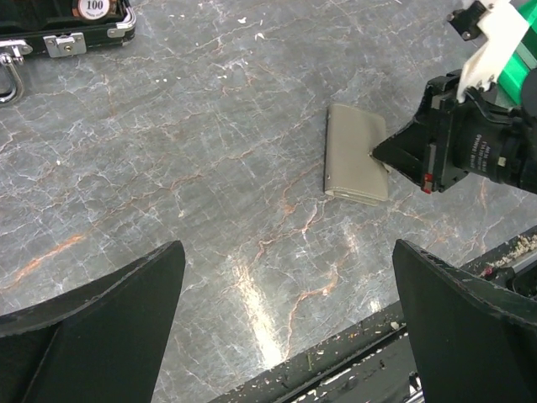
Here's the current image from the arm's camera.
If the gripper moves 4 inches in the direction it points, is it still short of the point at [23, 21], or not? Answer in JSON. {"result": true}
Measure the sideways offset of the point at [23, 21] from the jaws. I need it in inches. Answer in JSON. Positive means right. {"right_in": -8.2}
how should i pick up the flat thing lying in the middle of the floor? grip it gently by its edges
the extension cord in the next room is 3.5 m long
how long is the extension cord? 3.5 m
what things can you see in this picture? black case with metal latches, flat grey-beige case, black robot gripper, something green, marble-look surface
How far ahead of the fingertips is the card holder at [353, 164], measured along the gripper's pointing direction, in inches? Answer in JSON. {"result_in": 8.4}
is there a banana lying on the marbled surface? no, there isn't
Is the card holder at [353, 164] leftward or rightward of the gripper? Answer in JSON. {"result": "right"}
